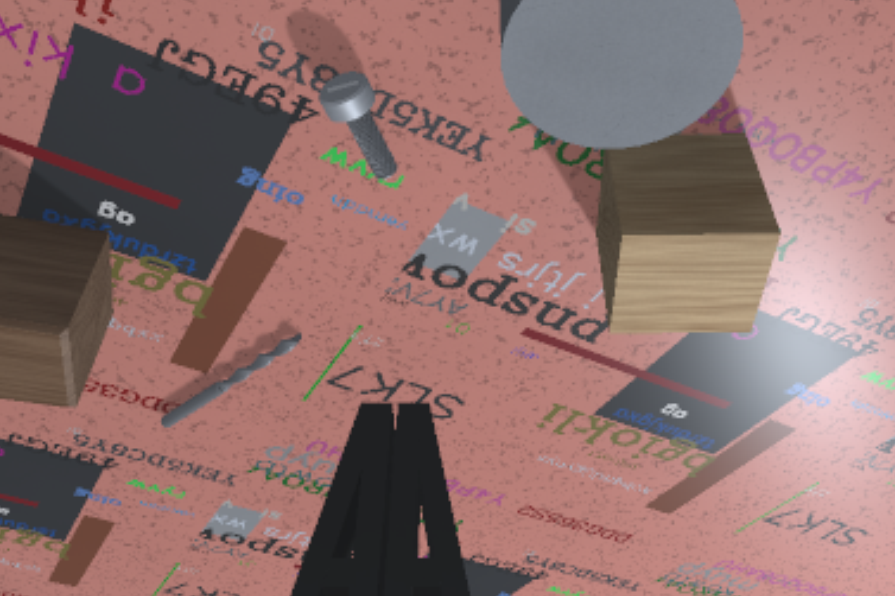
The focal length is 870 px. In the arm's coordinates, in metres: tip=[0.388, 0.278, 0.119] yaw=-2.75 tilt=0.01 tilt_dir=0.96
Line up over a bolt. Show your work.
Bolt: at (352, 105)
Where the gripper would land: (423, 86)
Error right in the image: about -0.015 m
Error up in the image: about 0.003 m
Image right, in the arm's axes = (cos(yaw), sin(yaw)) = (cos(-2.75), sin(-2.75)) = (-0.924, -0.382)
Image up, in the arm's axes = (-sin(yaw), cos(yaw)) = (0.382, -0.924)
Move = error right * image right + error up * image up = -0.015 * (-0.924, -0.382) + 0.003 * (0.382, -0.924) = (0.015, 0.003) m
Goal = tip + move = (0.388, 0.278) + (0.015, 0.003) = (0.403, 0.281) m
Length of the move = sqrt(0.015^2 + 0.003^2) = 0.015 m
Already lined up (within 0.02 m)? 0.015 < 0.02, so yes
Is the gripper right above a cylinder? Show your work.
Cylinder: at (616, 15)
Where the gripper would land: (423, 86)
Error right in the image: about 0.035 m
Error up in the image: about 0.036 m
Image right, in the arm's axes = (cos(yaw), sin(yaw)) = (cos(-2.75), sin(-2.75)) = (-0.924, -0.382)
Image up, in the arm's axes = (-sin(yaw), cos(yaw)) = (0.382, -0.924)
Move = error right * image right + error up * image up = 0.035 * (-0.924, -0.382) + 0.036 * (0.382, -0.924) = (-0.019, -0.047) m
Goal = tip + move = (0.388, 0.278) + (-0.019, -0.047) = (0.369, 0.231) m
Length of the move = sqrt((-0.019)^2 + (-0.047)^2) = 0.051 m
Lined up (within 0.02 m)? 0.051 >= 0.02, so no
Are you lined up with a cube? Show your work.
Cube: at (684, 236)
Where the gripper would land: (423, 86)
Error right in the image: about 0.055 m
Error up in the image: about -0.013 m
Image right, in the arm's axes = (cos(yaw), sin(yaw)) = (cos(-2.75), sin(-2.75)) = (-0.924, -0.382)
Image up, in the arm's axes = (-sin(yaw), cos(yaw)) = (0.382, -0.924)
Move = error right * image right + error up * image up = 0.055 * (-0.924, -0.382) + (-0.013) * (0.382, -0.924) = (-0.056, -0.009) m
Goal = tip + move = (0.388, 0.278) + (-0.056, -0.009) = (0.332, 0.269) m
Length of the move = sqrt((-0.056)^2 + (-0.009)^2) = 0.057 m
Lined up (within 0.02 m)? 0.057 >= 0.02, so no
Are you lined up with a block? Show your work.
Block: at (17, 309)
Where the gripper would land: (423, 86)
Error right in the image: about -0.095 m
Error up in the image: about -0.043 m
Image right, in the arm's axes = (cos(yaw), sin(yaw)) = (cos(-2.75), sin(-2.75)) = (-0.924, -0.382)
Image up, in the arm's axes = (-sin(yaw), cos(yaw)) = (0.382, -0.924)
Move = error right * image right + error up * image up = -0.095 * (-0.924, -0.382) + (-0.043) * (0.382, -0.924) = (0.071, 0.076) m
Goal = tip + move = (0.388, 0.278) + (0.071, 0.076) = (0.459, 0.354) m
Length of the move = sqrt(0.071^2 + 0.076^2) = 0.104 m
Lined up (within 0.02 m)? 0.104 >= 0.02, so no
